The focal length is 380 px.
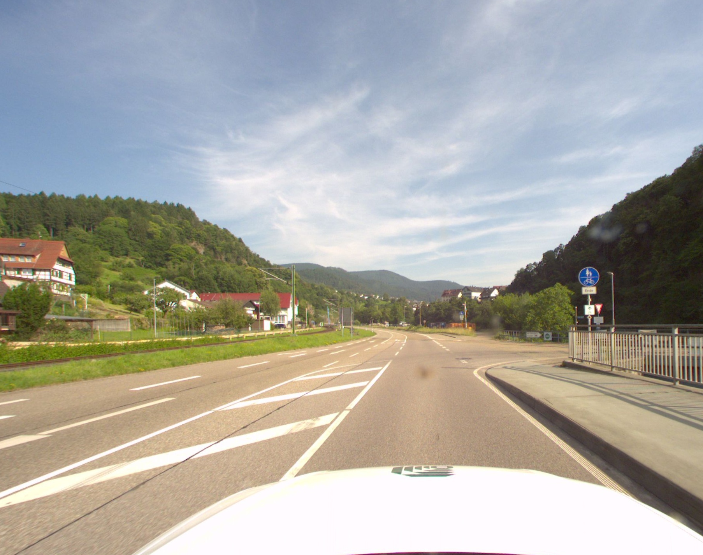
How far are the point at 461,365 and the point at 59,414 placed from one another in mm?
11364

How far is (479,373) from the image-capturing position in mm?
10781

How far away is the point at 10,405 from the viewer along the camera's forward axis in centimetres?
919

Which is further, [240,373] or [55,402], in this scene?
[240,373]

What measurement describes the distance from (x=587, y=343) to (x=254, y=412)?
932 centimetres

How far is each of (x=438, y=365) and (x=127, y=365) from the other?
11350 millimetres

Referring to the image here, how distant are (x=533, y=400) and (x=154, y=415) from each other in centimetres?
688

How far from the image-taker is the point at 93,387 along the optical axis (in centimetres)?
1149

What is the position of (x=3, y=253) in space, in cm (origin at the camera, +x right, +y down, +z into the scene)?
(-6342, -359, 8431)

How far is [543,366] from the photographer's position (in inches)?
454

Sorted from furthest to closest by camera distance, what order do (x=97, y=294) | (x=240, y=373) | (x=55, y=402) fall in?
(x=97, y=294)
(x=240, y=373)
(x=55, y=402)

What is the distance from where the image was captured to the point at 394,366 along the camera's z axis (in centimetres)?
1441

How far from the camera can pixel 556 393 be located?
6.33m

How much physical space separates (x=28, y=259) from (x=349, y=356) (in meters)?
88.6

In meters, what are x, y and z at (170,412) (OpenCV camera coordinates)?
(-3.26, 2.50, 7.45)

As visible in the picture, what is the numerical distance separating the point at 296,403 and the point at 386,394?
2008 mm

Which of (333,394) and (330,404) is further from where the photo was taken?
(333,394)

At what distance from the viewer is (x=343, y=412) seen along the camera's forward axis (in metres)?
6.74

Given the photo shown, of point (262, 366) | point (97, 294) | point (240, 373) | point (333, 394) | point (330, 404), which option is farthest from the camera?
point (97, 294)

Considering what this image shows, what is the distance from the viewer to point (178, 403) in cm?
841

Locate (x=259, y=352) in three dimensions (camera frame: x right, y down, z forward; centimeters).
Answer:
(-543, 467, 2430)

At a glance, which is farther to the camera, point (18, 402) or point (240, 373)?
point (240, 373)

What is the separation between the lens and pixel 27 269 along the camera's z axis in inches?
3324
